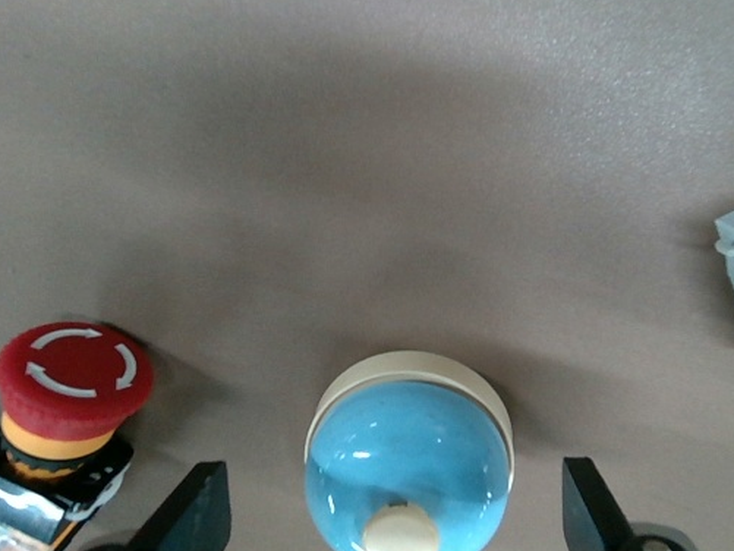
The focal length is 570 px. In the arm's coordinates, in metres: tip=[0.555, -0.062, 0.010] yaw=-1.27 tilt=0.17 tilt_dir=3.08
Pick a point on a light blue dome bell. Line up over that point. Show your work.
Light blue dome bell: at (408, 444)
Where the gripper would land: (395, 469)
Offset right in the picture ≈ 0.006 m
Offset up in the picture ≈ 0.018 m
Picture right, in the arm's axes = (cos(yaw), sin(yaw)) = (cos(-1.27), sin(-1.27)) = (0.296, -0.955)
Picture up, in the arm's axes = (-sin(yaw), cos(yaw)) = (0.955, 0.296)
Move = offset right · picture right + offset up · picture up = 0.006 · (0.296, -0.955) + 0.018 · (0.955, 0.296) = (0.019, 0.000) m
Goal = tip + move = (0.555, -0.062) + (0.019, 0.000) = (0.574, -0.062) m
Length of the move = √(0.019² + 0.000²) = 0.019 m
Lined up to begin with (within 0.02 m)? 0.019 < 0.02, so yes
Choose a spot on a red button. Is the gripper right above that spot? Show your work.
Red button: at (72, 378)
Where the gripper would land: (395, 469)
Offset right in the picture ≈ -0.084 m
Offset up in the picture ≈ 0.032 m
Picture right, in the arm's axes = (cos(yaw), sin(yaw)) = (cos(-1.27), sin(-1.27)) = (0.296, -0.955)
Picture up, in the arm's axes = (-sin(yaw), cos(yaw)) = (0.955, 0.296)
Move = offset right · picture right + offset up · picture up = -0.084 · (0.296, -0.955) + 0.032 · (0.955, 0.296) = (0.006, 0.090) m
Goal = tip + move = (0.555, -0.062) + (0.006, 0.090) = (0.561, 0.028) m
Length of the move = √(0.006² + 0.090²) = 0.090 m
Lined up (within 0.02 m)? 0.090 ≥ 0.02, so no
